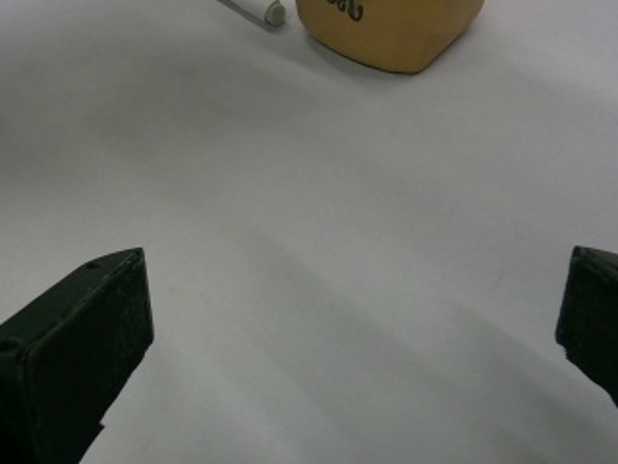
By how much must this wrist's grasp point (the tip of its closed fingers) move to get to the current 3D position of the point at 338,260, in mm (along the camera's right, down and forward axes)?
(0, 3, 28)

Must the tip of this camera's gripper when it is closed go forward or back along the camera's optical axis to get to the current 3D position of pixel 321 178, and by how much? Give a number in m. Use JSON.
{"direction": "forward", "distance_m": 0.047}

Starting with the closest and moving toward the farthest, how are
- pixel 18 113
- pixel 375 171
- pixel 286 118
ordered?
pixel 375 171 < pixel 286 118 < pixel 18 113

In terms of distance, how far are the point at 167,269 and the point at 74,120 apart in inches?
4.10

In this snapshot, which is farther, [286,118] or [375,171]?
[286,118]

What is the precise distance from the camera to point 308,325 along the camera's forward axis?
0.129m

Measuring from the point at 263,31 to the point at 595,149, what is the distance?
16.1 centimetres

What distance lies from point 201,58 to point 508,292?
0.177 meters

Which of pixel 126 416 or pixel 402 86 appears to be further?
pixel 402 86

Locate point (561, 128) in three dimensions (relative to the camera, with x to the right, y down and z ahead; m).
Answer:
(0.095, -0.039, 0.156)

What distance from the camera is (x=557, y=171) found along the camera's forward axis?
0.480 ft

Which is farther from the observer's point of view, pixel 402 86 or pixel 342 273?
pixel 402 86

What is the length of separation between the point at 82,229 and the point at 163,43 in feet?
0.383

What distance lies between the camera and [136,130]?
7.45 inches

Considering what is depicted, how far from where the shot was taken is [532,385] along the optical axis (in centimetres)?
11.2

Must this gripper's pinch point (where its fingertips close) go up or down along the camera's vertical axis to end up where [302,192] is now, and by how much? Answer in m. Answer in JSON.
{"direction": "up", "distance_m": 0.021}

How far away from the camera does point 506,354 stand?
117 mm

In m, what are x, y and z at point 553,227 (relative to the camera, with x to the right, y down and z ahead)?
(0.080, -0.002, 0.135)

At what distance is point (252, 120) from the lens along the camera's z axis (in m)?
0.182

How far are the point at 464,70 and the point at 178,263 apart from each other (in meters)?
0.142

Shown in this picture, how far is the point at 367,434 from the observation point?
111 millimetres

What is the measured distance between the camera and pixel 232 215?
0.512 ft

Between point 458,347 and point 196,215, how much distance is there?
102 mm

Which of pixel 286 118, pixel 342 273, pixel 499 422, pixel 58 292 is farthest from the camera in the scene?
pixel 286 118

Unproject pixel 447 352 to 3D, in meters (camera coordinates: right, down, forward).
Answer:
(0.040, 0.035, 0.119)

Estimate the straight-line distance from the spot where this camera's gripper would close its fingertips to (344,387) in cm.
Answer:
3.8

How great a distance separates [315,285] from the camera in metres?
0.136
